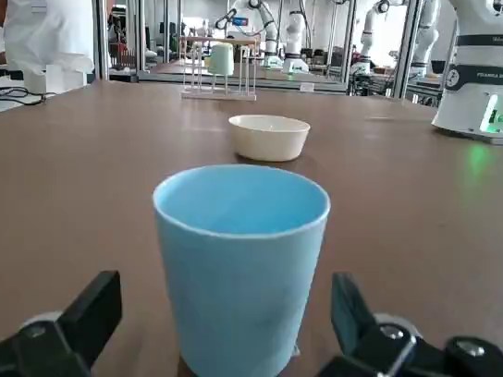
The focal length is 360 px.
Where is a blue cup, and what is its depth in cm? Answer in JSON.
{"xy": [240, 226], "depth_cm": 19.6}
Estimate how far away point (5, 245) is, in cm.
25.8
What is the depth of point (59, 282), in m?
0.22
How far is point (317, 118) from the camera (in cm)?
85.9
